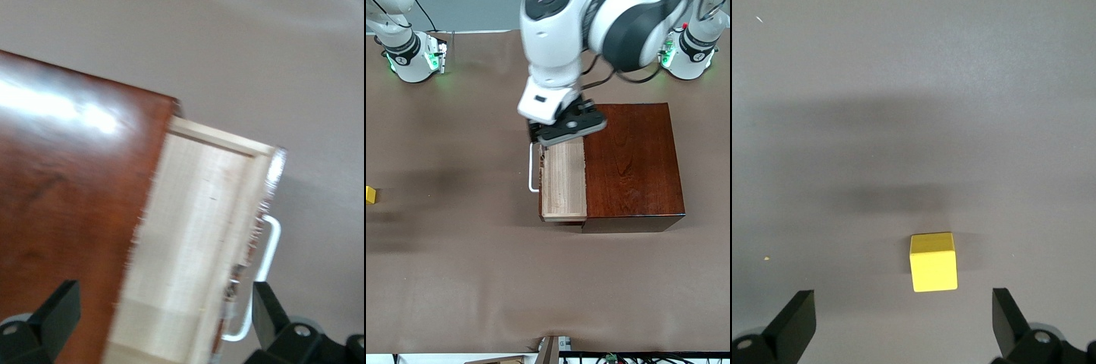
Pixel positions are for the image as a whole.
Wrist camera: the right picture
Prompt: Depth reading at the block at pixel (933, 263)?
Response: 13.0 in

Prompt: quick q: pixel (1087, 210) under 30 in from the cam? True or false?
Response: true

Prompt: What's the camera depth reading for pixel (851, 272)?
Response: 15.3 in

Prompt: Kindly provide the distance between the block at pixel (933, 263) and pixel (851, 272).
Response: 4.8 in

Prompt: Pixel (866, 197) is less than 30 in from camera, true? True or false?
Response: true

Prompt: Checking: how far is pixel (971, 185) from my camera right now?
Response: 13.8 in

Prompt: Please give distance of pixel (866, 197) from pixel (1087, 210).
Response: 10.5 in

